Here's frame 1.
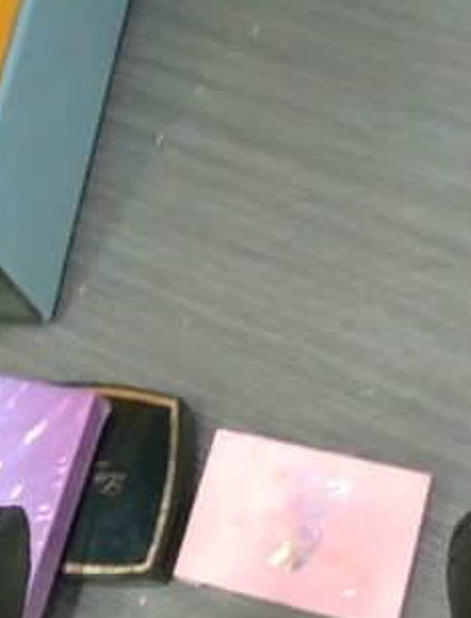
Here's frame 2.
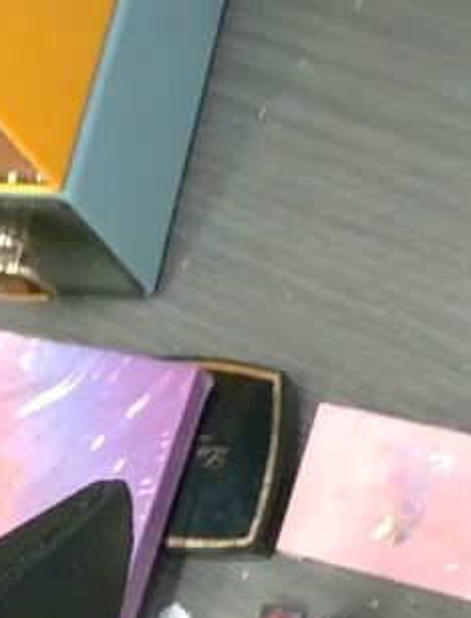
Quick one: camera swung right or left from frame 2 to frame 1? Right.
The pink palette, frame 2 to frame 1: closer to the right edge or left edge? Left edge.
